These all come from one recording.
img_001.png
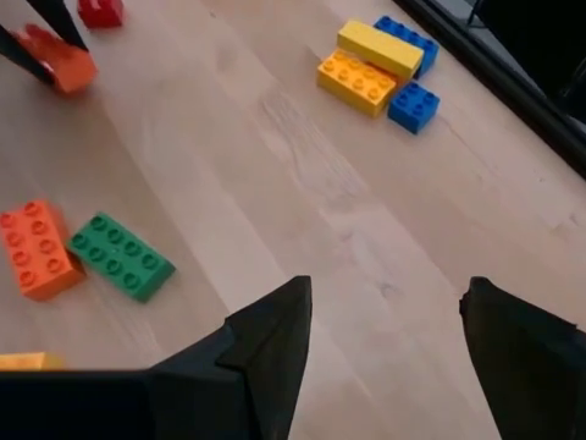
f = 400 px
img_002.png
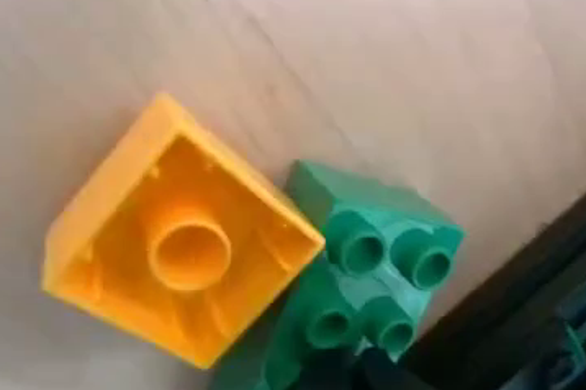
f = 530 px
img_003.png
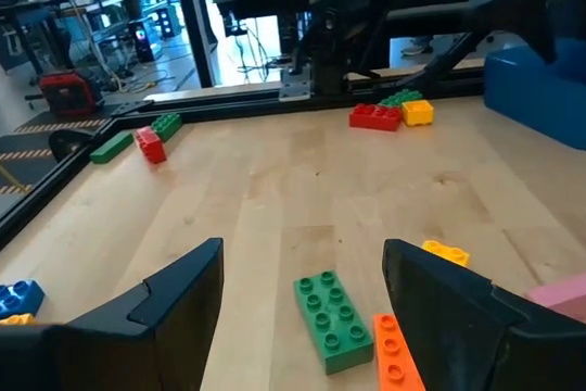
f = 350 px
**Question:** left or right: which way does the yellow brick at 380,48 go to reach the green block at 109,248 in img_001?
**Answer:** left

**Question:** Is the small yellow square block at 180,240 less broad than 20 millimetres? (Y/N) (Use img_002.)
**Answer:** N

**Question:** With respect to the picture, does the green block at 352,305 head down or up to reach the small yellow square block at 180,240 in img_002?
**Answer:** up

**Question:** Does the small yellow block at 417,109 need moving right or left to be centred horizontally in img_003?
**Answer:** left

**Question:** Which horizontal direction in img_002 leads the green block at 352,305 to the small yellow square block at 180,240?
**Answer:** left

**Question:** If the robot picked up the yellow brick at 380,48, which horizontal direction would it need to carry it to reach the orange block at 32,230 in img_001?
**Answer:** left

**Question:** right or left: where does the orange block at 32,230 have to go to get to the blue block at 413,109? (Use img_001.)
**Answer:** right

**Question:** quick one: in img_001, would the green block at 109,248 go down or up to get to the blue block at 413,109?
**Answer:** up

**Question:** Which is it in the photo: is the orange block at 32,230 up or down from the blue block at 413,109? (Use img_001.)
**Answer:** down

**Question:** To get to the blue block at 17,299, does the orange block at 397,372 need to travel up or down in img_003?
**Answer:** up

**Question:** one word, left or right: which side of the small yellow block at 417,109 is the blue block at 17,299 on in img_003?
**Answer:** left

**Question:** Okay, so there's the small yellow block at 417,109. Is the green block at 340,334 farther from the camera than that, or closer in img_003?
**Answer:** closer

